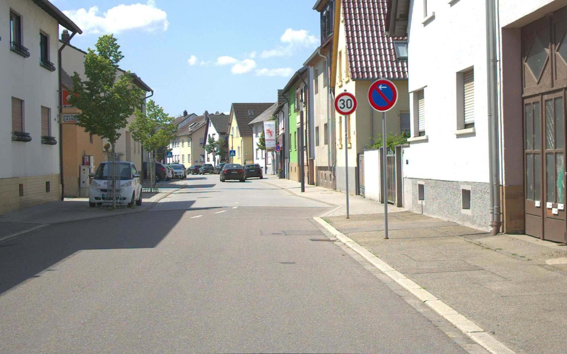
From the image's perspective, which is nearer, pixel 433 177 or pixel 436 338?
pixel 436 338

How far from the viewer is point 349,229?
22187mm

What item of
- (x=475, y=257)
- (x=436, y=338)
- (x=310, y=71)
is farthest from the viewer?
(x=310, y=71)

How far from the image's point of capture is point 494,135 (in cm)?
1901

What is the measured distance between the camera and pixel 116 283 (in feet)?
42.1

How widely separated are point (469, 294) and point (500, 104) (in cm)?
754

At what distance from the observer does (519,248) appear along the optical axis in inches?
627

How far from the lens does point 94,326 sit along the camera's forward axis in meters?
9.34

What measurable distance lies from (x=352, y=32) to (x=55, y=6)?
1568cm

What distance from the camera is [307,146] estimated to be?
73.7 metres

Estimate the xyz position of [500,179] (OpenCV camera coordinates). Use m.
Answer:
(3.94, 0.12, 18.19)

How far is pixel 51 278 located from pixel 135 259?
253cm

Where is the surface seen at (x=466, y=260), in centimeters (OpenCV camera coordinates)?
(271, 127, 1487)

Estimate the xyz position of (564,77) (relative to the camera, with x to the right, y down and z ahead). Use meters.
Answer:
(4.44, -1.49, 15.88)

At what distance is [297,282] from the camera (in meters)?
12.8

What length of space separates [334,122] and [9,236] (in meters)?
32.3

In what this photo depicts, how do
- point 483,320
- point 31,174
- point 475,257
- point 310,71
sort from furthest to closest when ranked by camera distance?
point 310,71
point 31,174
point 475,257
point 483,320

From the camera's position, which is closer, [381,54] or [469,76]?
[469,76]

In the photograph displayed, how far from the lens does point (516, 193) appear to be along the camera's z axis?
699 inches

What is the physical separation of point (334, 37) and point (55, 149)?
74.1 feet

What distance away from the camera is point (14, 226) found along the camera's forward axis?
24.8 meters

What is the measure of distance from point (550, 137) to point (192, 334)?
30.9 feet

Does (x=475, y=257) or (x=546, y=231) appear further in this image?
(x=546, y=231)
